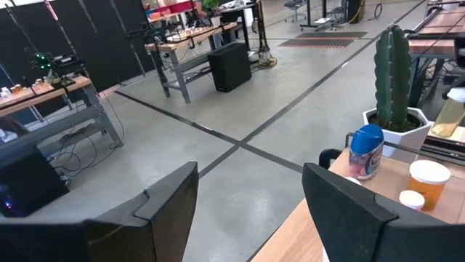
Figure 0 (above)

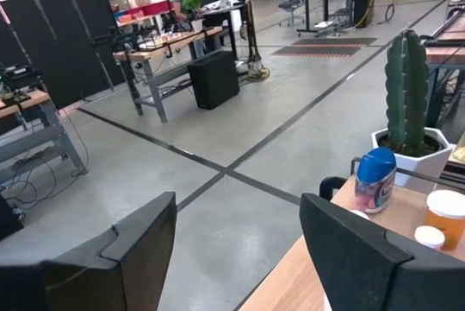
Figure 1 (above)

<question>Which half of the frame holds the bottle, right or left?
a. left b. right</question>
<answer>b</answer>
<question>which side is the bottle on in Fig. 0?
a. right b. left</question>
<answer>a</answer>
